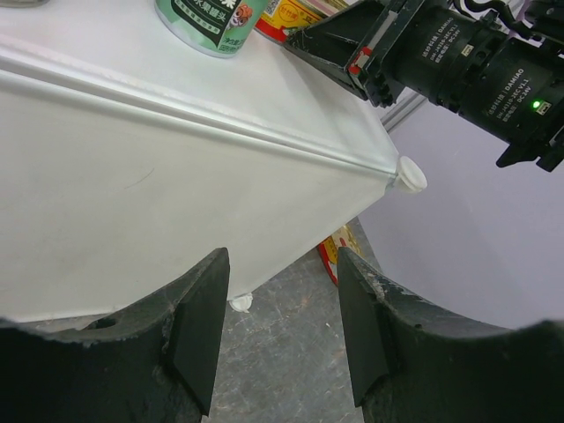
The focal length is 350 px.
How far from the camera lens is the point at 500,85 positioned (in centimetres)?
21.0

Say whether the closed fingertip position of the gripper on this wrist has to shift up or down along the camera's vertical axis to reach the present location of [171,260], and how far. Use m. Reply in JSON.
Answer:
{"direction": "down", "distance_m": 0.026}

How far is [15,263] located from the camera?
24.0 cm

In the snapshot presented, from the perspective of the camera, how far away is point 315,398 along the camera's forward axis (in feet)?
1.619

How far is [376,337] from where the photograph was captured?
0.081 m

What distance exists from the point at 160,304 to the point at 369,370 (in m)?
0.057

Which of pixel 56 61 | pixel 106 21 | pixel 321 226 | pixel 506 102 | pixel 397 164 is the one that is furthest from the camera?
pixel 321 226

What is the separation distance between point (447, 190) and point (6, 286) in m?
0.734

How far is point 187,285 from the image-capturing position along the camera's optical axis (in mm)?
101

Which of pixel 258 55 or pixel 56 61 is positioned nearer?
pixel 56 61

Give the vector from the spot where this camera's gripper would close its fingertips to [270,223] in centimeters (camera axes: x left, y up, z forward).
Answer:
(1.3, 0.8, 16.0)

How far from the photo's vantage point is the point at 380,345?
0.078m

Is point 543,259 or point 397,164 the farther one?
point 543,259

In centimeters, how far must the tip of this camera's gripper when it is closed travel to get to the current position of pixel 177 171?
9.8

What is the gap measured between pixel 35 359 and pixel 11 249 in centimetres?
24.0

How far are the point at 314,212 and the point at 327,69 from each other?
124mm

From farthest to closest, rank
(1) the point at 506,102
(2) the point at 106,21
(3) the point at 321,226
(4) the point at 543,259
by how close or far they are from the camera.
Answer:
(4) the point at 543,259
(3) the point at 321,226
(1) the point at 506,102
(2) the point at 106,21

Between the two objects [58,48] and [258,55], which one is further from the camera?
[258,55]

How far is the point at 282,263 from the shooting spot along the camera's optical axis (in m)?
0.416

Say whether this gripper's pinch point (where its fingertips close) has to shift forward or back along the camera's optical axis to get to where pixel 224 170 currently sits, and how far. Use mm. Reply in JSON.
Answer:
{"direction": "forward", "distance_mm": 74}

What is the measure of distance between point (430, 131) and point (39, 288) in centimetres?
75.6

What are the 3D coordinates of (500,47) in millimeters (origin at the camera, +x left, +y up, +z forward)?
(-133, 103, 213)

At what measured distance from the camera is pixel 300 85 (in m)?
0.290

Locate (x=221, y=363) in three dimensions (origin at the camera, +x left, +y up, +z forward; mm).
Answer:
(84, -195, 438)

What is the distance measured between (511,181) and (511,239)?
10.9 cm

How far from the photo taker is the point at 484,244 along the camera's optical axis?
2.189ft

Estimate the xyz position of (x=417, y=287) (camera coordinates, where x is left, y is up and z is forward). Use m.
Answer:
(-0.287, -0.169, 0.756)
